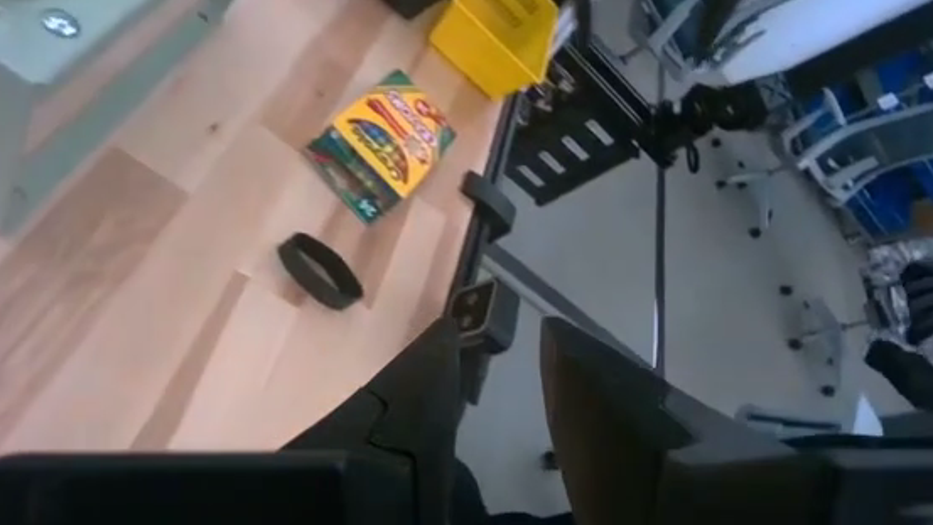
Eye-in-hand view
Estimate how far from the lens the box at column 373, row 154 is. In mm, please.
382

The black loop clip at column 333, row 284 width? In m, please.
0.029

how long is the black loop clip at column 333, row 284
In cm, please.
5.4

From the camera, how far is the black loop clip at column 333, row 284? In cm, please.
33.7

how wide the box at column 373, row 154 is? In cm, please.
7.3

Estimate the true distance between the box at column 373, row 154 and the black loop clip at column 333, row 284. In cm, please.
10.0

